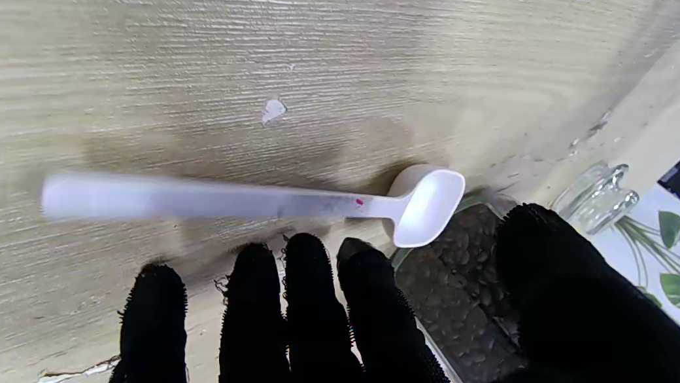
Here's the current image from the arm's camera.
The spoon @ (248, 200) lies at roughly 137mm from the camera.
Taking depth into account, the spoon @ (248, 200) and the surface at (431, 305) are 152mm apart.
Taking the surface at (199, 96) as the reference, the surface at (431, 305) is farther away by 133mm.
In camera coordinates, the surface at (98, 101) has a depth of 86mm.
